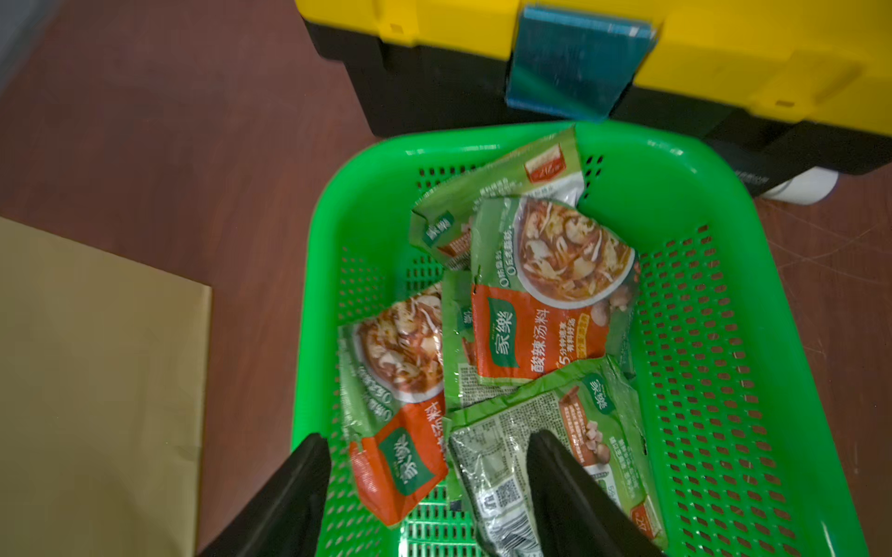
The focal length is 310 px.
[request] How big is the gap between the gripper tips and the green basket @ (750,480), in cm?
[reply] 19.8 centimetres away.
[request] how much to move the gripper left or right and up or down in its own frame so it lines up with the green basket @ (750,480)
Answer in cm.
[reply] It's 17.4 centimetres right and 8.4 centimetres down in the gripper's frame.
